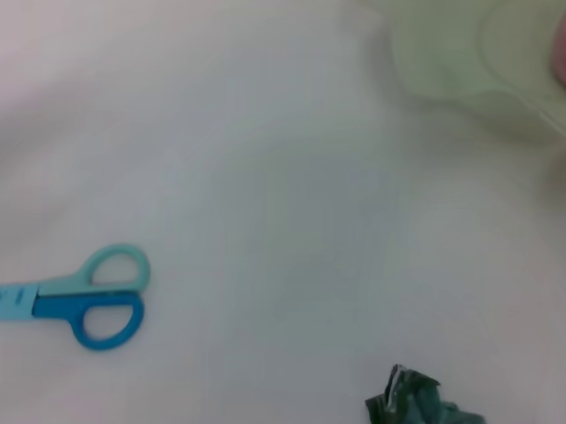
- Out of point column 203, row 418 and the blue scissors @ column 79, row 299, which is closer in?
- point column 203, row 418
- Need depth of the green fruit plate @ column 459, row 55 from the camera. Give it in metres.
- around 0.320 metres
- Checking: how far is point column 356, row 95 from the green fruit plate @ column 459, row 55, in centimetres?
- around 6.0 centimetres
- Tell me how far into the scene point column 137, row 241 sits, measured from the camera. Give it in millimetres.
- around 297 millimetres
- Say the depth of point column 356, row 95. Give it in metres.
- around 0.323 metres
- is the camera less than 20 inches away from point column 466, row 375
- yep
